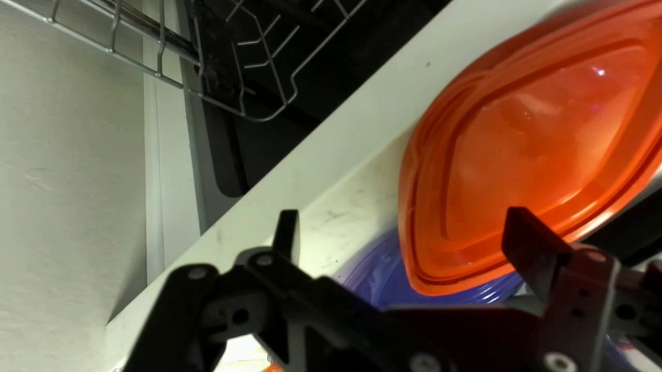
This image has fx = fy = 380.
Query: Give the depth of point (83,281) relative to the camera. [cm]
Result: 31.1
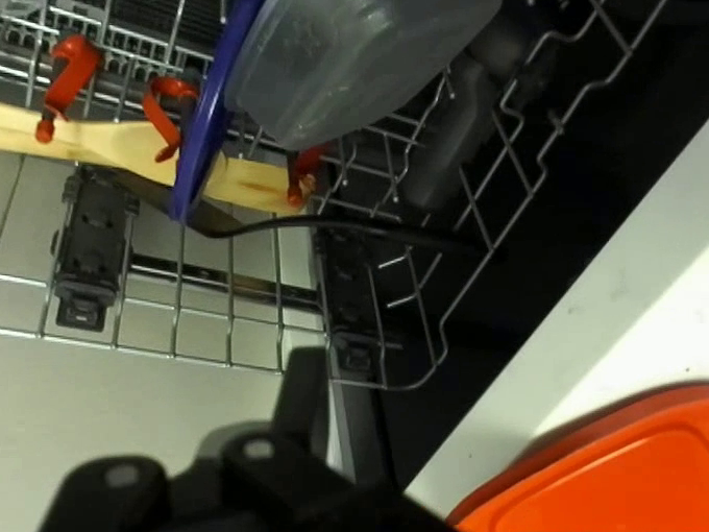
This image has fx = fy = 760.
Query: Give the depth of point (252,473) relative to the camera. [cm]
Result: 11.0
